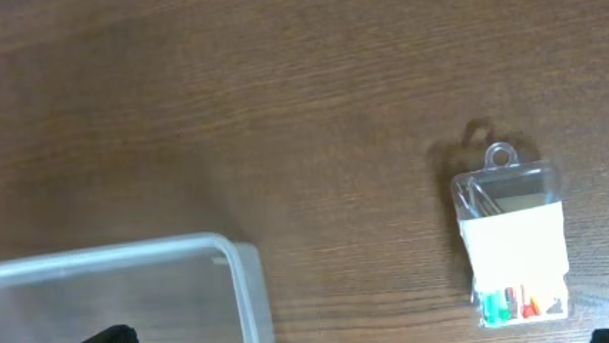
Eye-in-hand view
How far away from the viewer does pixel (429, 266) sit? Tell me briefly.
From the viewpoint of this photo, pixel (429, 266) is 33.8 centimetres away.
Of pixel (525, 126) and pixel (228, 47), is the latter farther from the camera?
Yes.
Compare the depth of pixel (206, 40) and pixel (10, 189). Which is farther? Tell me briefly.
Of pixel (206, 40) and pixel (10, 189), the one with the larger depth is pixel (10, 189).
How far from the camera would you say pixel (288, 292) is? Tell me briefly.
The range from the camera to pixel (288, 292) is 37.1 centimetres.
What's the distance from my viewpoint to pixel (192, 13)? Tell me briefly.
Pixel (192, 13) appears at a camera distance of 36.7 centimetres.
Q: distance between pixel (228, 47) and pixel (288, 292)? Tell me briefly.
The actual distance between pixel (228, 47) and pixel (288, 292) is close to 19.5 centimetres.
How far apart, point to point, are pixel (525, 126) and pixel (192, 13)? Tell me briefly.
From pixel (525, 126) to pixel (192, 13) it is 26.1 centimetres.
